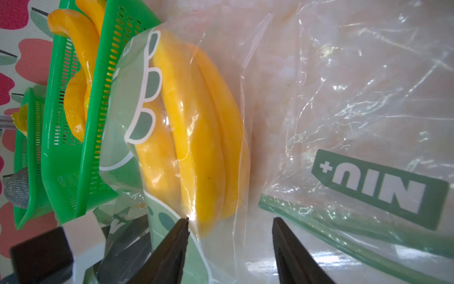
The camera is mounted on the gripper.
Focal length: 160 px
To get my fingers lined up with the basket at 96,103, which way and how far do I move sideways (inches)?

Left: 6.5 in.

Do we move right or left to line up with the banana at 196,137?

Left.

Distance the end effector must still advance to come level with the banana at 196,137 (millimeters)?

35 mm.

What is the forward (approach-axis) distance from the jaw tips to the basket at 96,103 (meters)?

0.133 m.

